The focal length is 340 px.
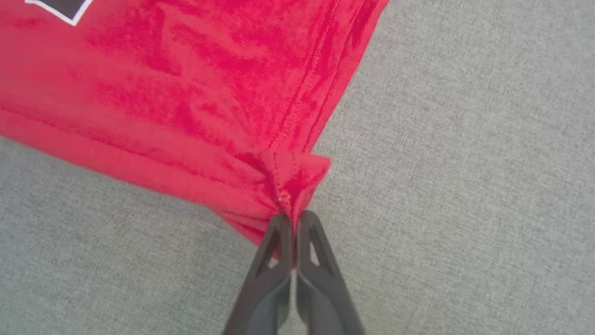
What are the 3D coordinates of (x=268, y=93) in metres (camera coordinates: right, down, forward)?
(-0.015, -0.037, 0.171)

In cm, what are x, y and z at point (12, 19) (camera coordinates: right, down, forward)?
(-14.3, -7.4, 16.8)

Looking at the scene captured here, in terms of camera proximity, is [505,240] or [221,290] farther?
[505,240]

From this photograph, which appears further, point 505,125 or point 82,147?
point 505,125

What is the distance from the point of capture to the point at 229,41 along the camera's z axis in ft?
0.574

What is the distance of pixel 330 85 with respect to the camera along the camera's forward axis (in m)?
0.175

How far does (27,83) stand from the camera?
15.8 cm

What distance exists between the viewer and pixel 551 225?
0.583 ft

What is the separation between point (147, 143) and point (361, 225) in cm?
10.8

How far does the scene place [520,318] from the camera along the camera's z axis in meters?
0.166

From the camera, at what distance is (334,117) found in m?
0.176

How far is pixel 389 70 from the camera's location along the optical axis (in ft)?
0.612

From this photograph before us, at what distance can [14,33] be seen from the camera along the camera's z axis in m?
0.166

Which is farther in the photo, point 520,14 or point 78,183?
point 520,14

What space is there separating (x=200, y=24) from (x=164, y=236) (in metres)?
0.107

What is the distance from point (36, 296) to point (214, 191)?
0.317ft

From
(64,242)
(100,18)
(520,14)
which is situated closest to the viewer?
(64,242)

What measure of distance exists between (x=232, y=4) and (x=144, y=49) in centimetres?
5.0

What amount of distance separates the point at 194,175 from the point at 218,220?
0.084 feet

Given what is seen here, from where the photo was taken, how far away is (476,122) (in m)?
0.186

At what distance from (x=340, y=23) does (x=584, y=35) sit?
0.156 meters

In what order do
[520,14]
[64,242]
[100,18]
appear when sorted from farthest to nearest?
[520,14]
[100,18]
[64,242]

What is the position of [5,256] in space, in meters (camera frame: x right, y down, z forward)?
(-0.135, 0.041, 0.148)
